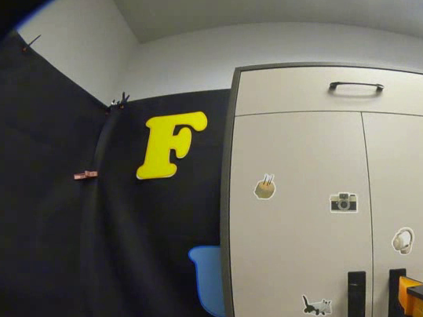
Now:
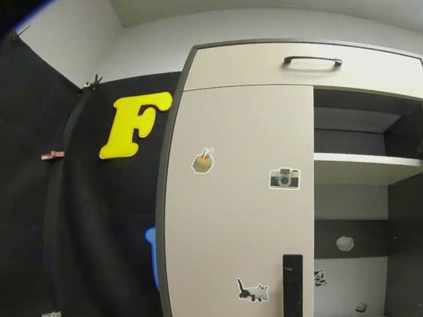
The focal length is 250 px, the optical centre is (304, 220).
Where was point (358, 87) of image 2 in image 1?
[401, 112]
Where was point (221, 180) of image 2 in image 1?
[284, 205]
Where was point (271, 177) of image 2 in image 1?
[332, 202]
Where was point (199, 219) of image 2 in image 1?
[265, 241]
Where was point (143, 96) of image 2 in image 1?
[176, 115]
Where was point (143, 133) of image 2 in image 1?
[180, 154]
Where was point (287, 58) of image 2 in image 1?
[332, 83]
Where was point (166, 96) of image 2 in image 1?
[201, 116]
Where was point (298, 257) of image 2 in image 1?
[361, 274]
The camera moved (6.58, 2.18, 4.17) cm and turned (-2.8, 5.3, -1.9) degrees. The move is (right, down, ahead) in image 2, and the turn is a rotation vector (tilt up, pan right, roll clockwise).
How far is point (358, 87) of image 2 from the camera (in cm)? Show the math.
In image 1: (401, 112)
Lens distortion: too large to triangulate
Estimated depth ≈ 43.5 cm
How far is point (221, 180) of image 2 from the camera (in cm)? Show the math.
In image 1: (284, 205)
Lens distortion: too large to triangulate
Estimated depth ≈ 41.2 cm
